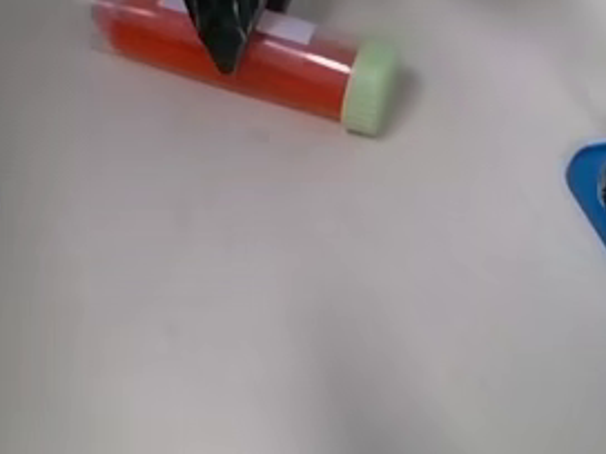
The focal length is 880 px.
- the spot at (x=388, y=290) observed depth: 0.26 meters
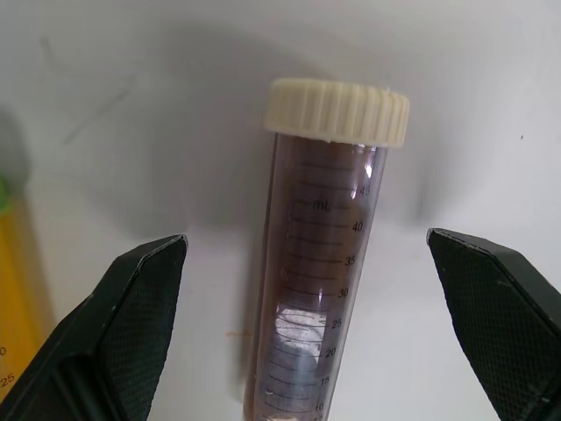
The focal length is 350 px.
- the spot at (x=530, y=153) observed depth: 0.11 meters
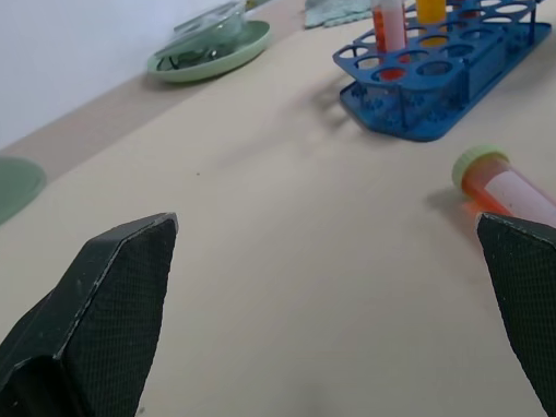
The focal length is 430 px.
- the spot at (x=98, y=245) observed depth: 0.08 meters
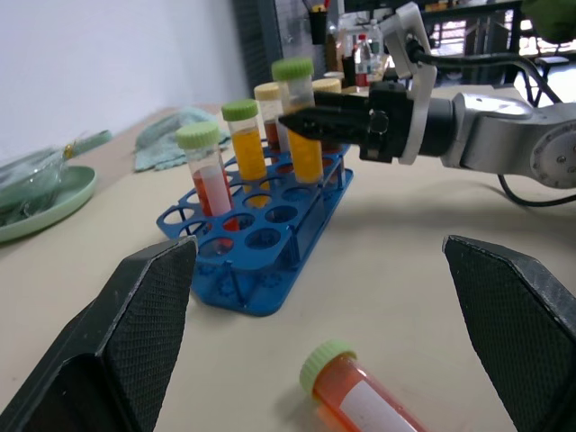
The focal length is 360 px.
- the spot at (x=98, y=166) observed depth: 0.61 meters
